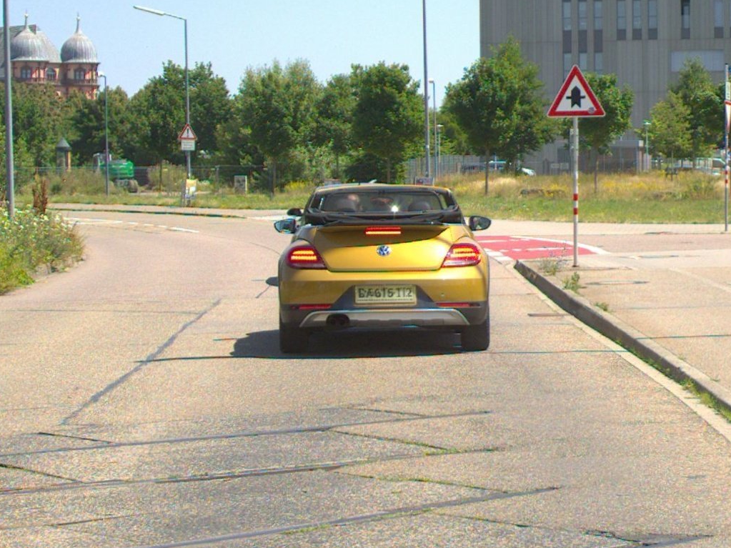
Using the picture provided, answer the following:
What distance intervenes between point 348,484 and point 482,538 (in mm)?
2012

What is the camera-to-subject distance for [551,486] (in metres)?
12.0

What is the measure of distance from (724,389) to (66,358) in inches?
283

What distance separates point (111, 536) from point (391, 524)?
122 centimetres

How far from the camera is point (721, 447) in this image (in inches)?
526

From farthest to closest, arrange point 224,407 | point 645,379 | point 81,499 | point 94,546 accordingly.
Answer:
point 645,379 → point 224,407 → point 81,499 → point 94,546

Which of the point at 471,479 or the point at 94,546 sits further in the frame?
the point at 471,479

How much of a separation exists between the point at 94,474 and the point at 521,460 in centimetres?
229

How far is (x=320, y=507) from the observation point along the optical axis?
1144 cm

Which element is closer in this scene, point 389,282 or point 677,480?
point 677,480

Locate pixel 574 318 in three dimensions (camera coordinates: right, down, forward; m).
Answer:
(2.22, 0.47, 25.94)

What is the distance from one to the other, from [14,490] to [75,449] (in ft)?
6.20

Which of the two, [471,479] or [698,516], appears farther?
[471,479]

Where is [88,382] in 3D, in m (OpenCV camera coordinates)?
(-2.08, 0.81, 18.58)

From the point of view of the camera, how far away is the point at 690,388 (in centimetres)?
1686

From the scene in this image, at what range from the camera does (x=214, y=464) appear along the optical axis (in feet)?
42.8

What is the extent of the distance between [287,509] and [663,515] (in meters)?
1.79

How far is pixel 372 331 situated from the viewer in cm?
1999

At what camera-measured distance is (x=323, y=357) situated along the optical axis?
20351mm

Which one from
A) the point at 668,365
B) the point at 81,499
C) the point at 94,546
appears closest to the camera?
the point at 94,546

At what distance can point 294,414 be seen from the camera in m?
15.9

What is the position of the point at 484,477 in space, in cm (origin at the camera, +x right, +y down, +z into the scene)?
(59, 102, 1231)

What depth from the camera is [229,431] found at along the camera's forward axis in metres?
14.7
